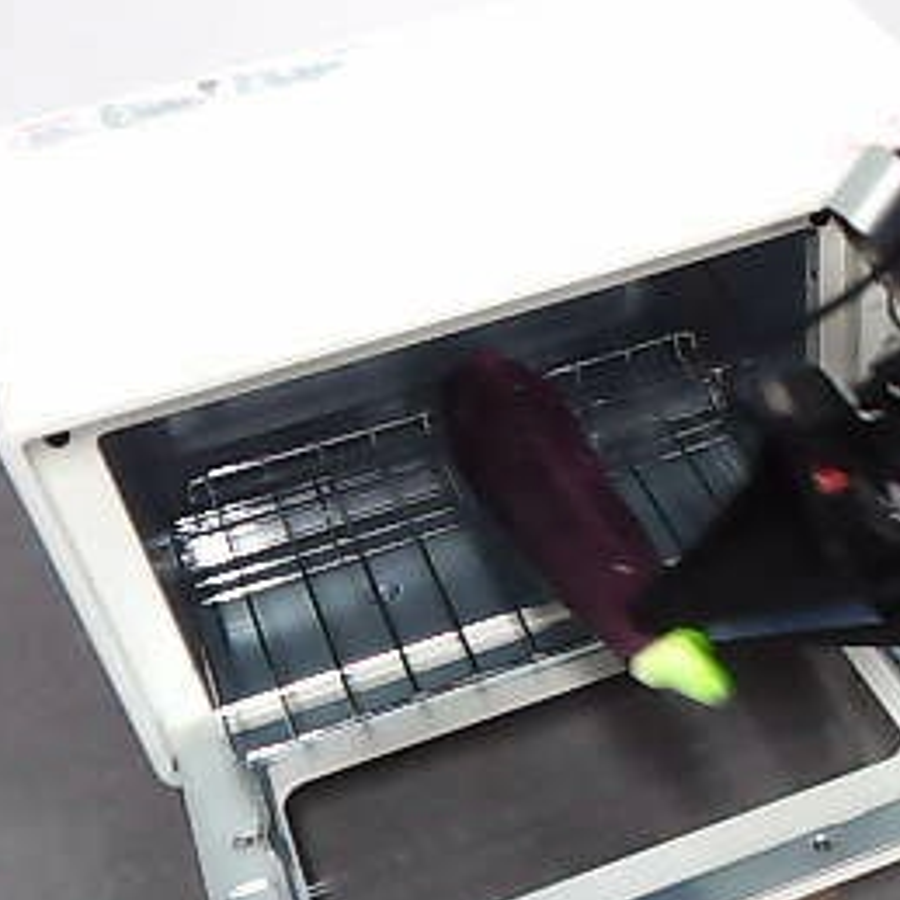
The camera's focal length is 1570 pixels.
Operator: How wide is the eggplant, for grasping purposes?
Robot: Around 4.0 cm, I'd say.
